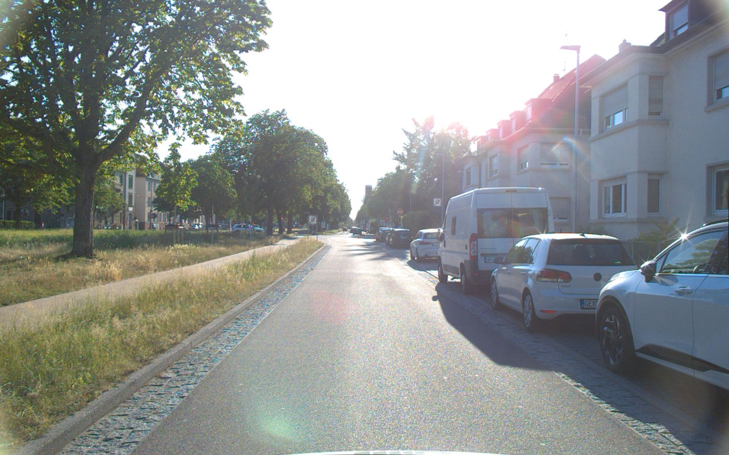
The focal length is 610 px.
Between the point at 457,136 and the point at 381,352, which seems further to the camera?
the point at 457,136

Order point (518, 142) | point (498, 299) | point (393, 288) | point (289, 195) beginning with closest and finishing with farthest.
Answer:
point (498, 299)
point (393, 288)
point (518, 142)
point (289, 195)

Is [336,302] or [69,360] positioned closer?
[69,360]

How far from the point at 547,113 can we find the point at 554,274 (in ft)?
96.1

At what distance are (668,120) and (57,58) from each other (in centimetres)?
1806

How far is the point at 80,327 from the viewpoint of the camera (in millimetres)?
6990

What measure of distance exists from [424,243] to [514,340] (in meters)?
19.5

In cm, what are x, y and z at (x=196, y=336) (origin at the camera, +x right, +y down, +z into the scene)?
(-225, 139, 789)

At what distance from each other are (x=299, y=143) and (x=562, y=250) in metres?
51.6

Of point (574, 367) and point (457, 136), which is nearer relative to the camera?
point (574, 367)

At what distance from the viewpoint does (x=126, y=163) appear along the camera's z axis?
22122mm

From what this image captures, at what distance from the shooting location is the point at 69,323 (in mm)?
6643

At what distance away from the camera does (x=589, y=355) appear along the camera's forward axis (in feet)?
24.6

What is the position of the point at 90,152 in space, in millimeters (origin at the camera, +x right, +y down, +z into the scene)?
(-8152, -1970, 17824)

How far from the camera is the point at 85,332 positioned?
7.04m

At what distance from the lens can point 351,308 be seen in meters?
11.2

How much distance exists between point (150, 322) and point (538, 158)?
101 feet

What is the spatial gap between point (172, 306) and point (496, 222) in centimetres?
805

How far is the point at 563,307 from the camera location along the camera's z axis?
8881 mm

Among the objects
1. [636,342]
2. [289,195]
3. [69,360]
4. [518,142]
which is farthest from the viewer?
[289,195]

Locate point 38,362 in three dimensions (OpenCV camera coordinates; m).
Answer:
(-3.09, 1.23, 5.71)

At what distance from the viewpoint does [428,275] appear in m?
20.4

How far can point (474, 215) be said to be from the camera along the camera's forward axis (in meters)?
14.2
